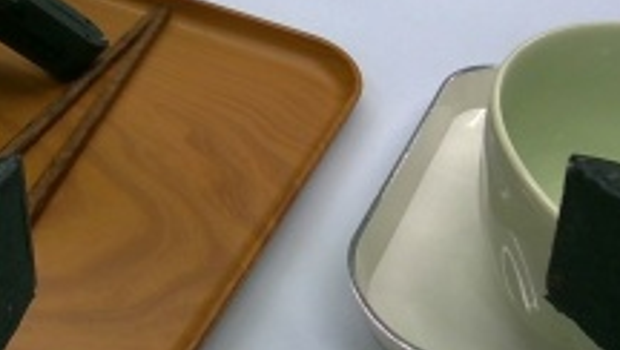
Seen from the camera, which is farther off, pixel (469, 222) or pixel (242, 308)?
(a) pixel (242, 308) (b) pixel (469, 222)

(b) pixel (469, 222)

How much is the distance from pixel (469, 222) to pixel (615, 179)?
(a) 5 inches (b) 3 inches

(a) 5 inches

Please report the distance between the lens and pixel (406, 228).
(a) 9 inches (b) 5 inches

(a) 9 inches

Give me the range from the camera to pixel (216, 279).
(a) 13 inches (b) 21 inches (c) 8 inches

(c) 8 inches

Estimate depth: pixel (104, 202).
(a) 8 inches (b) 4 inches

(a) 8 inches

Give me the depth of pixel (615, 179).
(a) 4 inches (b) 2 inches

(a) 4 inches

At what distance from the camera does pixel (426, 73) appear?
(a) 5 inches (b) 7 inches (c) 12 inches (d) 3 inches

(c) 12 inches

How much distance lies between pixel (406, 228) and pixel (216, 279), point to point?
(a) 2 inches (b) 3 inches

(b) 3 inches

